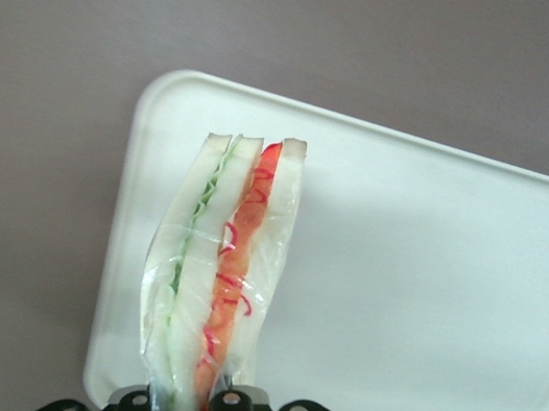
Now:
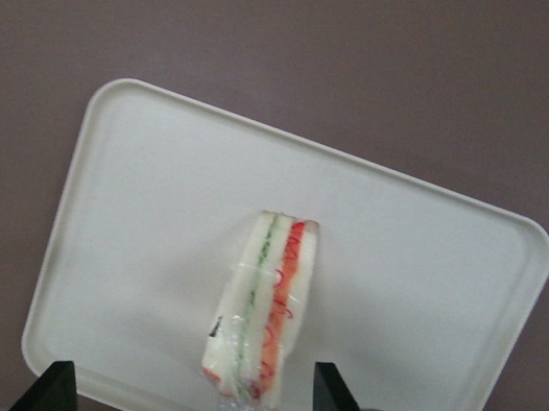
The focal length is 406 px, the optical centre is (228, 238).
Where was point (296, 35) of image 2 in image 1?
[407, 9]
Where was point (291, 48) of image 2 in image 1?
[400, 25]
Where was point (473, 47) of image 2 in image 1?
out of view
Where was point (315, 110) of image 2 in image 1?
[425, 102]
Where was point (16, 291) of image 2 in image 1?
[78, 325]
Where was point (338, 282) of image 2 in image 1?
[439, 291]
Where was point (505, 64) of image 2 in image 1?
out of view
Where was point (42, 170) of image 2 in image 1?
[96, 189]
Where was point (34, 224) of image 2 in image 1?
[93, 251]
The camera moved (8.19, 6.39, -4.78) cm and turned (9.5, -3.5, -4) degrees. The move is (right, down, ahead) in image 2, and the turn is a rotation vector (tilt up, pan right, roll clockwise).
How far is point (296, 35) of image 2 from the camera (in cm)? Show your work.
In image 1: (407, 9)
Lens distortion: small
Corrected for the turn = (407, 9) rotated by (-9.5, 3.5, 4) degrees = (436, 99)
Shift in x = 436 − 296 = 140 px
Pixels from centre = 436 − 228 = 208 px
Depth = (focal length × move right − pixels from centre × move ahead) / shift = (406 × 8.19 − 208 × (-4.78)) / 140 = (3325.14 − (-994.24)) / 140 = 4319.38 / 140 = 30.9 cm
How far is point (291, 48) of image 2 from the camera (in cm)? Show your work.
In image 1: (400, 25)
Lens distortion: small
Corrected for the turn = (400, 25) rotated by (-9.5, 3.5, 4) degrees = (429, 113)
Shift in x = 429 − 291 = 138 px
Pixels from centre = 429 − 228 = 201 px
Depth = (focal length × move right − pixels from centre × move ahead) / shift = (406 × 8.19 − 201 × (-4.78)) / 138 = (3325.14 − (-960.78)) / 138 = 4285.92 / 138 = 31.1 cm
